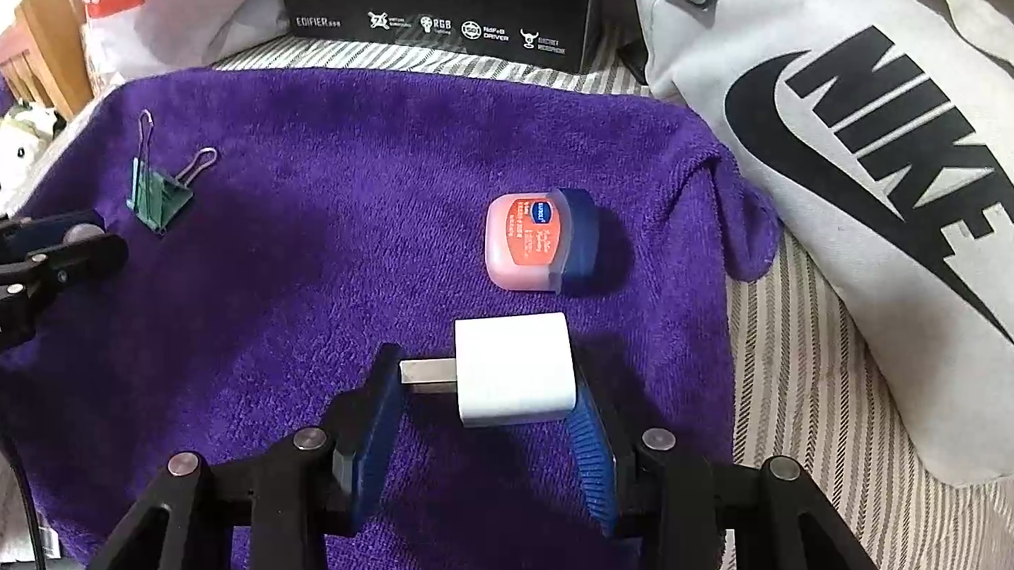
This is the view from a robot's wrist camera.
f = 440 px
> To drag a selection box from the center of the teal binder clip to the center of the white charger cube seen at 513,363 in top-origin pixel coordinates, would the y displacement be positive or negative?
positive
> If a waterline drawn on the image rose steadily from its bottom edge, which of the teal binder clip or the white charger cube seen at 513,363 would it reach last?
the teal binder clip
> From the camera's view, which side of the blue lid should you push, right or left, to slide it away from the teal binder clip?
left
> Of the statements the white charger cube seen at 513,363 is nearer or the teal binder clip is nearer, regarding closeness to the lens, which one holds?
the white charger cube is nearer
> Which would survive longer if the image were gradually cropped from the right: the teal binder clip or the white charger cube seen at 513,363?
the teal binder clip
